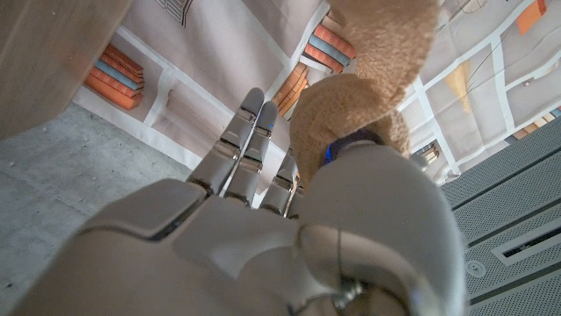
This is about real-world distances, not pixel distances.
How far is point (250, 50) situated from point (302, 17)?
120mm

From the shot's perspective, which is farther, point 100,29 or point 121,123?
point 121,123

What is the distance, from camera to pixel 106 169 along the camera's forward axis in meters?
0.431

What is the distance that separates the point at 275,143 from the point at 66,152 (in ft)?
1.428

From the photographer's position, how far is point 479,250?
39.56 inches

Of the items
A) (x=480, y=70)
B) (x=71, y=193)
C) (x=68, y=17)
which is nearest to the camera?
(x=68, y=17)

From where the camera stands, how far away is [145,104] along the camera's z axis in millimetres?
453

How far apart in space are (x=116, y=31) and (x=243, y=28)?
0.231 m

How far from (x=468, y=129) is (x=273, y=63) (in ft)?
1.881

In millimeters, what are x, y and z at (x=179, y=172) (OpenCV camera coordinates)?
(-304, 21, 564)

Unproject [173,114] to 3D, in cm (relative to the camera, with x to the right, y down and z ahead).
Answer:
(-26.5, -11.2, 46.9)

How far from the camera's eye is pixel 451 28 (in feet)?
1.322

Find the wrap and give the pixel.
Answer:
(368, 96)

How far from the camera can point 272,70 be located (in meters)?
0.428

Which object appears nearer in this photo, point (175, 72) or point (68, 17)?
point (68, 17)

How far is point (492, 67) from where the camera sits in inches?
18.03

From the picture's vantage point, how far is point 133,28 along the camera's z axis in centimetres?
36.4

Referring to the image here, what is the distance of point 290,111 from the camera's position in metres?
0.481
